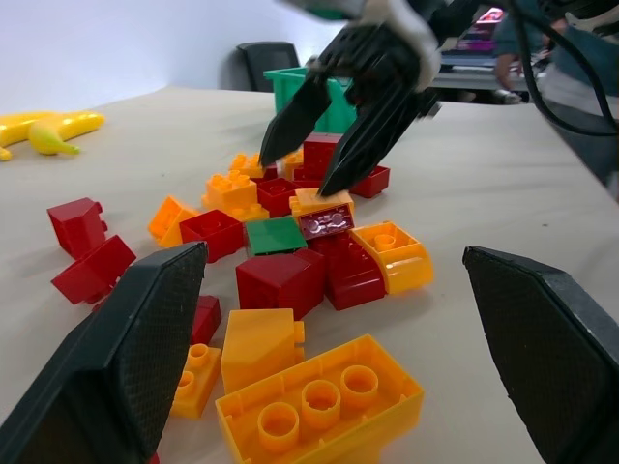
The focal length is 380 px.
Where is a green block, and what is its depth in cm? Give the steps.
Position in the image: (272, 236)
Edges: (248, 239), (300, 232)
Span in the image = sqrt((300 - 248)^2 + (239 - 232)^2) = 52 px
True span: about 3.1 cm
Distance = focal length * true span / span in the image = 380 * 3.1 / 52 = 22.7 cm
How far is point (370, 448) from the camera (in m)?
0.124
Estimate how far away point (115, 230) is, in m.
0.295
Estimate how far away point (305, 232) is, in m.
0.231
